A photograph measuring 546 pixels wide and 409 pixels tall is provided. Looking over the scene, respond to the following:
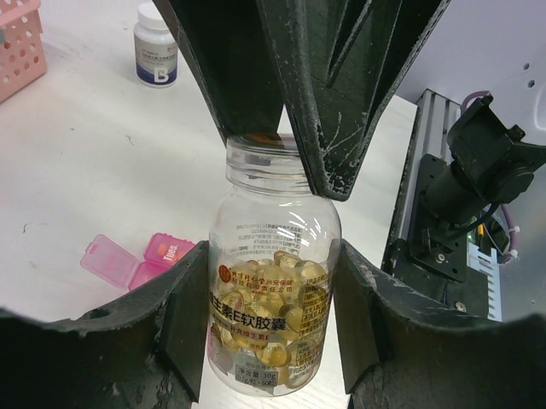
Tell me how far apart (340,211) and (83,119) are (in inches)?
12.08

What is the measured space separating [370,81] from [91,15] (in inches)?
22.00

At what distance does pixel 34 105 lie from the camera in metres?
0.359

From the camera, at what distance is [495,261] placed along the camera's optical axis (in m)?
0.403

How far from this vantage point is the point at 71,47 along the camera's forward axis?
432 mm

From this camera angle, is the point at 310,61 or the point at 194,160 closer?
the point at 310,61

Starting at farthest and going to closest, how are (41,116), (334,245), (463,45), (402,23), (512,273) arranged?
(463,45)
(512,273)
(41,116)
(334,245)
(402,23)

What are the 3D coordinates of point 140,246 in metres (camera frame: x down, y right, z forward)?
(0.038, -0.123, 0.297)

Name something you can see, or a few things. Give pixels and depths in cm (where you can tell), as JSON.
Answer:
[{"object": "black base rail", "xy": [428, 266], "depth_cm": 35.9}, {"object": "magenta pill box", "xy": [152, 267], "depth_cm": 26.7}, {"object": "pink lattice basket", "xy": [17, 43], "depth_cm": 33.4}, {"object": "white-capped dark bottle", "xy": [155, 51], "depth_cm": 38.8}, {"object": "small clear jar", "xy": [273, 282]}]

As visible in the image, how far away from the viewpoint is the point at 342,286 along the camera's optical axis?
11.6 cm

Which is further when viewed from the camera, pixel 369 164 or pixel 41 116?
pixel 369 164

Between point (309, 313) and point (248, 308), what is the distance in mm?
21

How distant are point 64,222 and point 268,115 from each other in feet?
0.855

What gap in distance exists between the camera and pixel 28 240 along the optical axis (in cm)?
27.3

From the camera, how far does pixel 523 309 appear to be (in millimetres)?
367

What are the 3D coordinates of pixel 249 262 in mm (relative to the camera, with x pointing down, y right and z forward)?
(20, -10, 111)

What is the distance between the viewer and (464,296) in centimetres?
35.1

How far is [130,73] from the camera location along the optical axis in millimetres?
432
